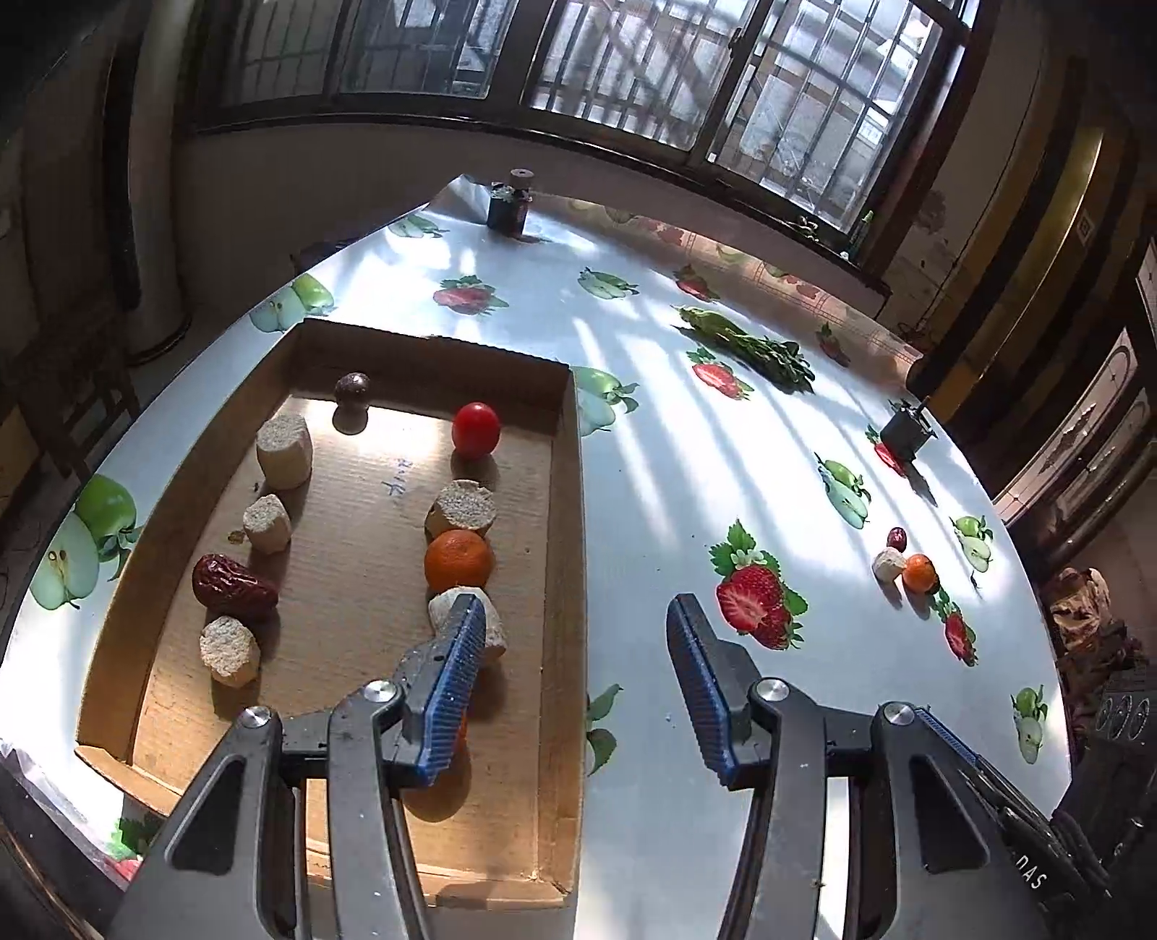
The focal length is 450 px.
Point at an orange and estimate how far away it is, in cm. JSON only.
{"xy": [460, 560], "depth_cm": 18.6}
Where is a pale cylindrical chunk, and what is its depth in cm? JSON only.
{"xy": [283, 439], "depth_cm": 19.2}
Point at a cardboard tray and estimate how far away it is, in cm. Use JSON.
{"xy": [496, 827], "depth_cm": 13.8}
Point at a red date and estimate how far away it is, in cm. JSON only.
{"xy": [226, 586], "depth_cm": 14.1}
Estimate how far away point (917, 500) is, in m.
0.418
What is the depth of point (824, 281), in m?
1.142
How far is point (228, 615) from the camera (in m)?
0.141
